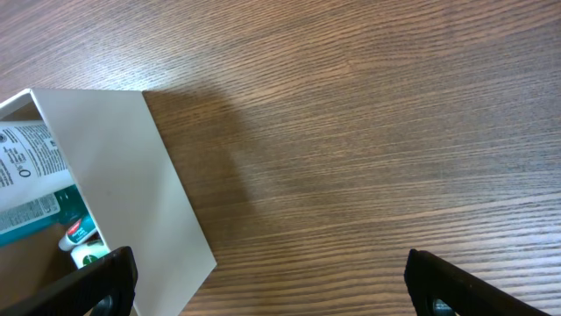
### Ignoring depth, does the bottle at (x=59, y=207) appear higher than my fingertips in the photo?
yes

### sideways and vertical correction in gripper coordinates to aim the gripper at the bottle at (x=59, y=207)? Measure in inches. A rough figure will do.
left by 8 inches, down by 3 inches

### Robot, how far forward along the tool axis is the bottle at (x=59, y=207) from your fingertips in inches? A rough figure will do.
6 inches

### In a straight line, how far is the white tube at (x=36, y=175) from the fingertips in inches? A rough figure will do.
7 inches

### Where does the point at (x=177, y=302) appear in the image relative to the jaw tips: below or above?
below

